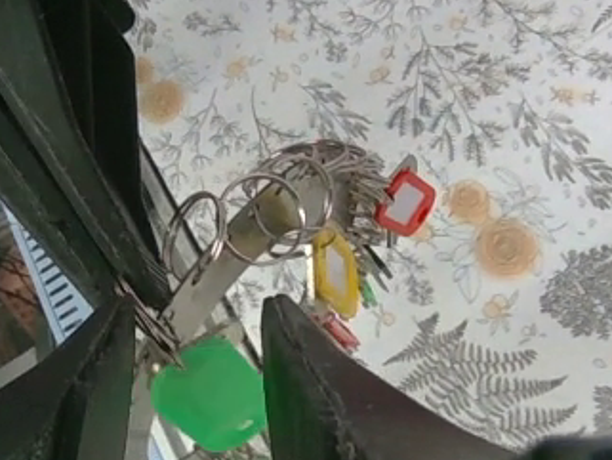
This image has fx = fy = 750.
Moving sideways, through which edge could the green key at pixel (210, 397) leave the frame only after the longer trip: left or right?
right
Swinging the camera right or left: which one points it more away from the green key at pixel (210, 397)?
right
